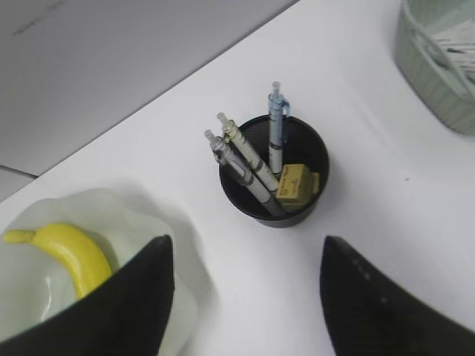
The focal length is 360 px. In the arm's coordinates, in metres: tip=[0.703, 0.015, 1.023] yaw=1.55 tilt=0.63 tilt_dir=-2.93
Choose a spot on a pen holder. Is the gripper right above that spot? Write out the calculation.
Pen holder: at (304, 147)
Where the gripper would land: (281, 261)
Gap right in the image ≈ 0.024 m
Gap up in the image ≈ 0.091 m
Image right, in the arm's axes = (cos(yaw), sin(yaw)) = (cos(1.55), sin(1.55)) = (0.021, 1.000)
Image up, in the arm's axes = (-sin(yaw), cos(yaw)) = (-1.000, 0.021)
Move = gap right * image right + gap up * image up = 0.024 * (0.021, 1.000) + 0.091 * (-1.000, 0.021) = (-0.090, 0.026) m
Target = tip + move = (0.703, 0.015) + (-0.090, 0.026) = (0.613, 0.041) m
Distance to move = sqrt((-0.090)^2 + 0.026^2) = 0.094 m
Lined up (within 0.02 m)? 0.094 >= 0.02, so no
